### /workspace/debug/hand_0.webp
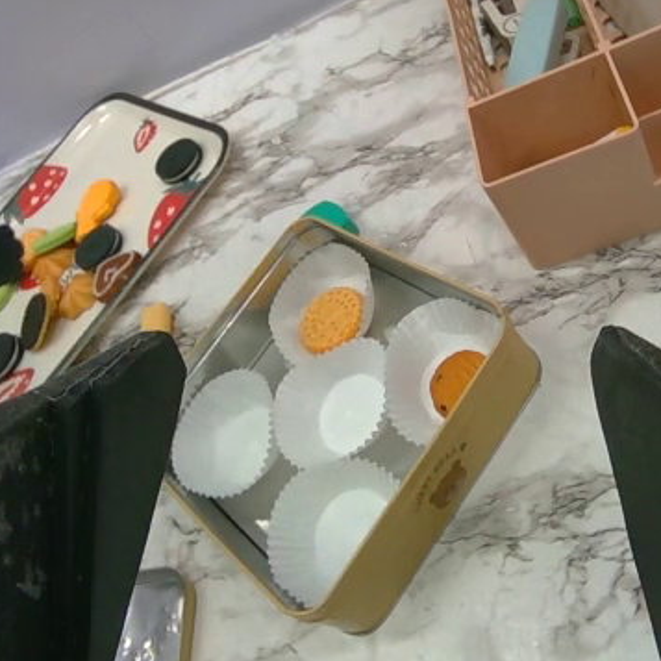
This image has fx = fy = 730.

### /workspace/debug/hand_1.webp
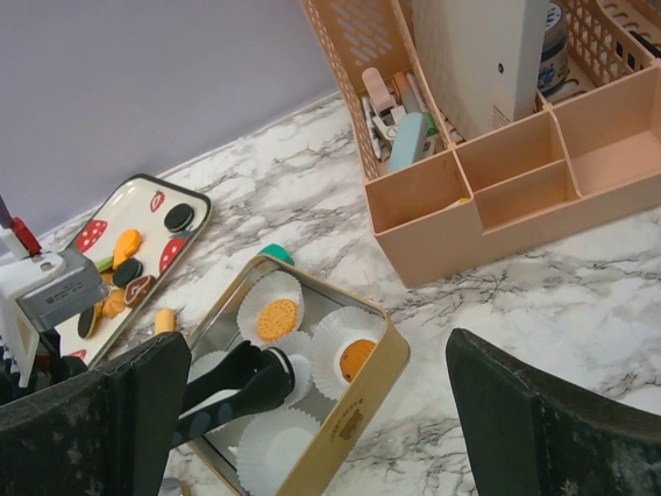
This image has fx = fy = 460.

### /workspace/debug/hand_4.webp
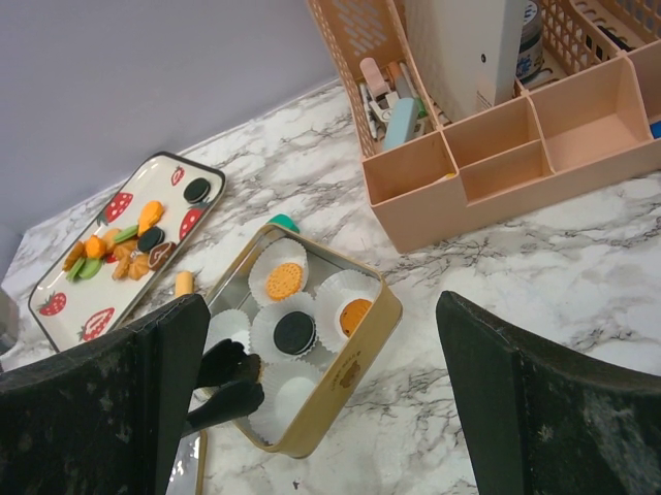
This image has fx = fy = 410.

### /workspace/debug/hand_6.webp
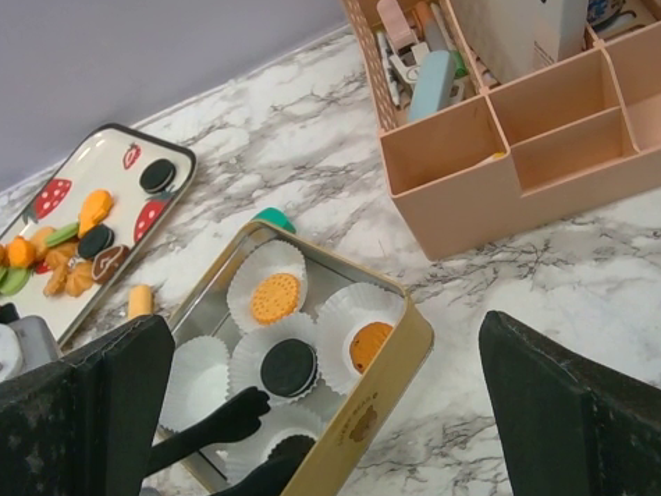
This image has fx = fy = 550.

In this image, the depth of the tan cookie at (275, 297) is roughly 18.2 inches.
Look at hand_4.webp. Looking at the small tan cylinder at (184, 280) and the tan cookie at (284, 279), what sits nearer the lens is the tan cookie.
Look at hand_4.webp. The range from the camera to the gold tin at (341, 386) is 14.2 inches.
